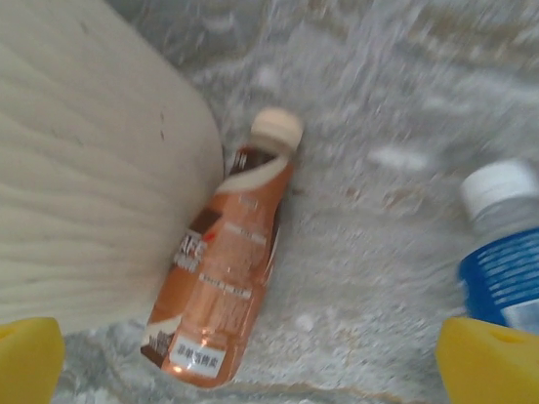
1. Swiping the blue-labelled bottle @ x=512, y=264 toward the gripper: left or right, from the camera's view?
Left.
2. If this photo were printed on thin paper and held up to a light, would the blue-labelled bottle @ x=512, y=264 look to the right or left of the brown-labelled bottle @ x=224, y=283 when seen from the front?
Right.
